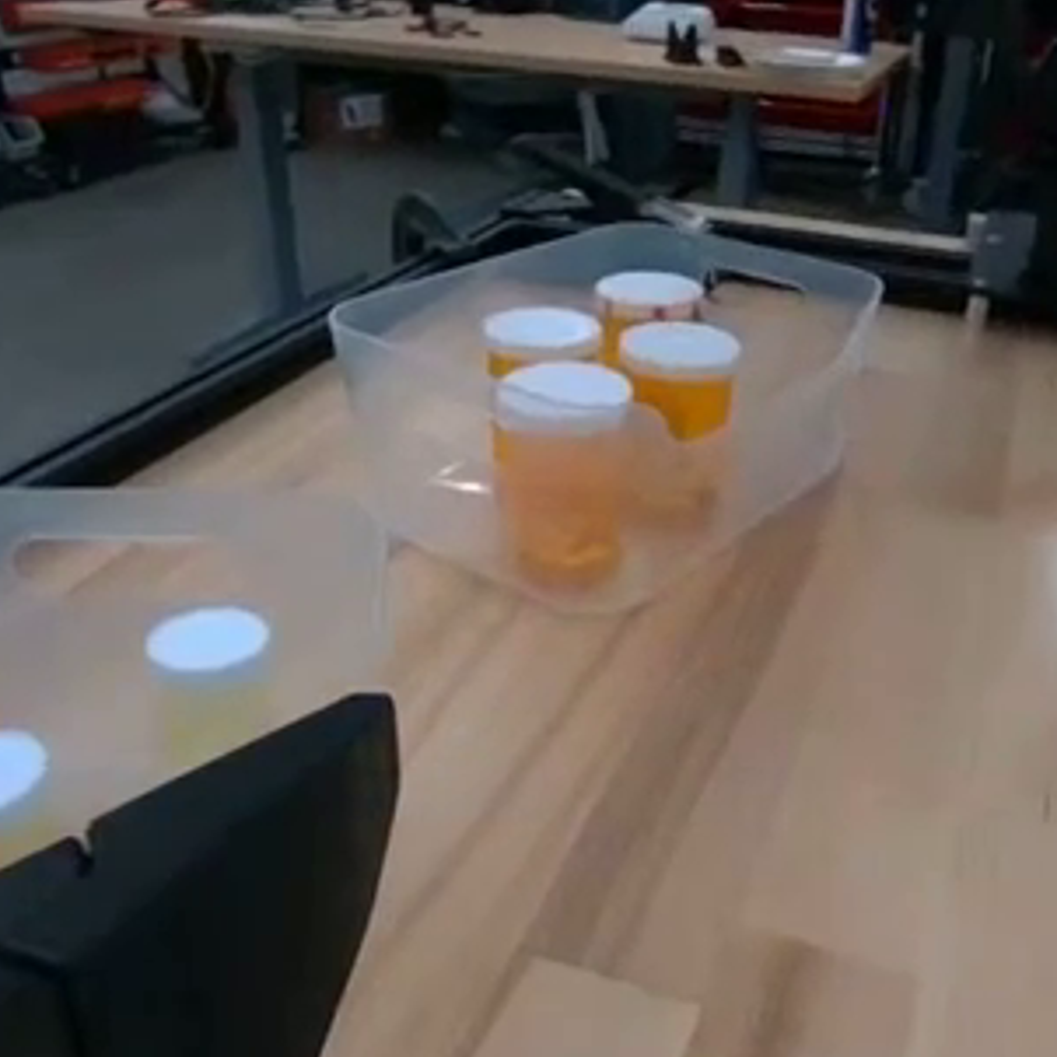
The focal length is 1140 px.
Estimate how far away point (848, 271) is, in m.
0.55
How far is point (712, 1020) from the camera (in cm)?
25.7
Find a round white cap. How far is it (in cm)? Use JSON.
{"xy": [204, 642], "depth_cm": 25.8}
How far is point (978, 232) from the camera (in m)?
0.70
